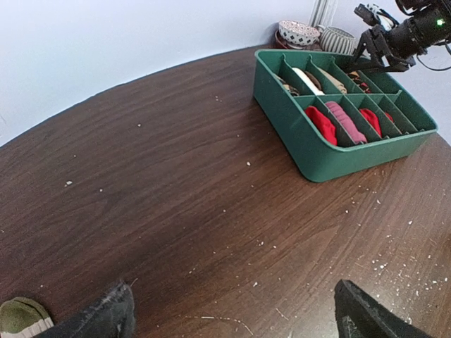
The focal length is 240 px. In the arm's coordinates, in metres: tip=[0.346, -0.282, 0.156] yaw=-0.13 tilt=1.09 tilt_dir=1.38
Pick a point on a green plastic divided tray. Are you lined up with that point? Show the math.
Green plastic divided tray: pixel (321, 161)
Going straight down, the gripper lands at: (219, 315)
Offset right in the picture ≈ 0.113 m
Offset up in the picture ≈ 0.161 m
Picture right, in the arm's axes = (cos(yaw), sin(yaw)) = (cos(-0.13), sin(-0.13)) = (0.992, -0.130)
Picture up, in the arm's axes = (-sin(yaw), cos(yaw)) = (0.130, 0.992)
Move = offset right × picture right + offset up × picture up = 0.113 × (0.992, -0.130) + 0.161 × (0.130, 0.992) = (0.133, 0.145) m
New position = tip + move = (0.346, -0.282) + (0.133, 0.145) = (0.479, -0.137) m
Length of the move = √(0.133² + 0.145²) = 0.197 m
Lined up (within 0.02 m)? 0.197 ≥ 0.02, so no
